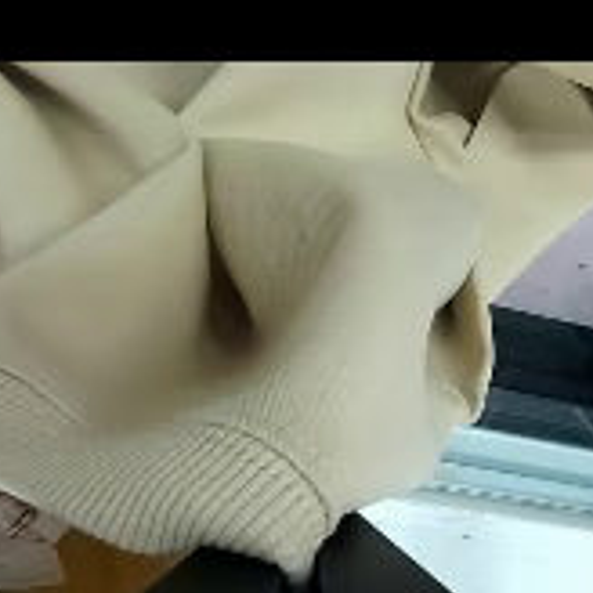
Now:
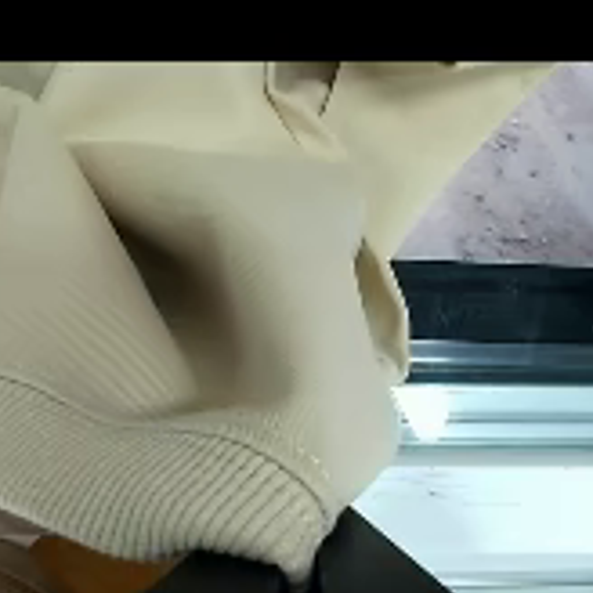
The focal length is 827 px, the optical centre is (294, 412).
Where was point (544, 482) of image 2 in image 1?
[569, 544]
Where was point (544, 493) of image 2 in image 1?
[567, 555]
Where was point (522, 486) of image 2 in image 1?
[548, 544]
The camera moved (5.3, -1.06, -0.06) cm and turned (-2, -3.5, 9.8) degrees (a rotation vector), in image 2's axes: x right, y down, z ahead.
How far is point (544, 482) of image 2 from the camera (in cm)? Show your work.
In image 1: (569, 544)
Lens distortion: small
Without the rotation = (569, 544) rotated by (2, 3.5, -9.8) degrees = (641, 463)
Shift in x = 641 - 544 = 97 px
Pixels from centre = 641 - 294 = 347 px
Depth = (focal length * move right - pixels from centre * move ahead) / shift = (827 * 5.3 - 347 * (-0.06)) / 97 = (4383.1 - (-20.82)) / 97 = 4403.92 / 97 = 45.4 cm
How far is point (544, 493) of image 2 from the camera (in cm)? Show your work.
In image 1: (567, 555)
Lens distortion: small
Without the rotation = (567, 555) rotated by (2, 3.5, -9.8) degrees = (641, 475)
Shift in x = 641 - 544 = 97 px
Pixels from centre = 641 - 294 = 347 px
Depth = (focal length * move right - pixels from centre * move ahead) / shift = (827 * 5.3 - 347 * (-0.06)) / 97 = (4383.1 - (-20.82)) / 97 = 4403.92 / 97 = 45.4 cm
